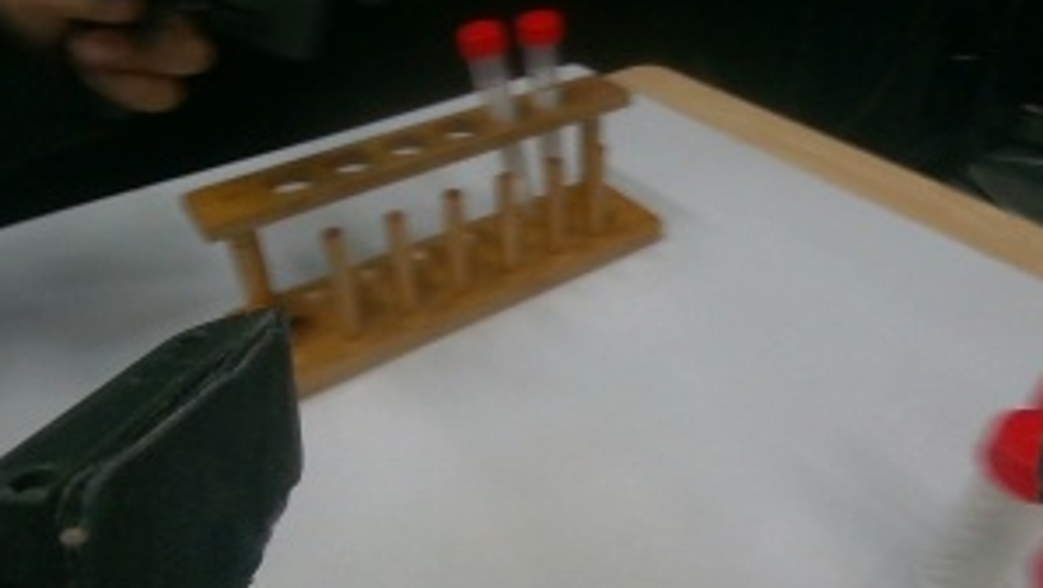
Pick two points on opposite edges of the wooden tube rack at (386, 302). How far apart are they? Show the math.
Physical size ≈ 19.4 cm
Opposite edges: (245, 293), (604, 185)
Apparent size = √((604 − 245)² + (293 − 185)²) = 375 px
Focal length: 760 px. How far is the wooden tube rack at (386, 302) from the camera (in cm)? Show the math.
Distance = focal length × physical size / apparent size = 760 × 19.4 / 375 = 39.3 cm
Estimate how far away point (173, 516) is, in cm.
6.4
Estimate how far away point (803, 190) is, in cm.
51.8
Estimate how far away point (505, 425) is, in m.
0.345
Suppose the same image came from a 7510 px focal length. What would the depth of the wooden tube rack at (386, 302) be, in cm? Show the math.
Distance = focal length × physical size / apparent size = 7510 × 19.4 / 375 = 388.5 cm
